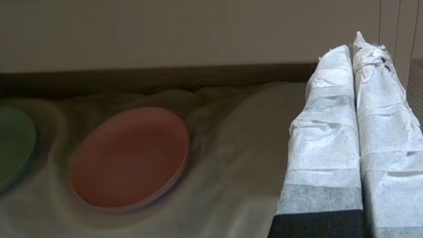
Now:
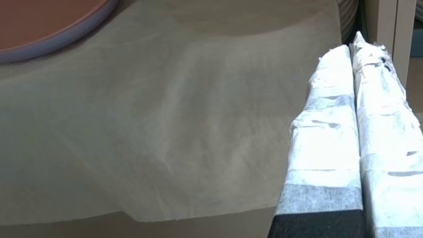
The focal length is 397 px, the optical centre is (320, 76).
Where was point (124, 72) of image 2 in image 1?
[200, 219]
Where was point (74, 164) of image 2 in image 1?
out of view
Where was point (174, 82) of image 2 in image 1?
[233, 225]
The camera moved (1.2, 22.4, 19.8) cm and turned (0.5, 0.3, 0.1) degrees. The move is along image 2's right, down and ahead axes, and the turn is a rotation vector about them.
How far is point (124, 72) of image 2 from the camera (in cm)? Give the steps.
Match in image 1: (200, 219)
Lens distortion: small
With the camera's turn undone = (200, 219) rotated by (-0.5, -0.3, -0.1) degrees = (198, 223)
Disparity in y = 223 - 72 = 151 px
Pixels from centre = 223 - 76 = 147 px
Depth = (focal length * move down - pixels from centre * move ahead) / disparity = (397 * 22.4 - 147 * 19.8) / 151 = (8892.8 - 2910.6) / 151 = 5982.2 / 151 = 39.6 cm
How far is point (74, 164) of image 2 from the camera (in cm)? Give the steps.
Match in image 1: out of view, so can't triangulate
Estimated depth ≈ 43.0 cm
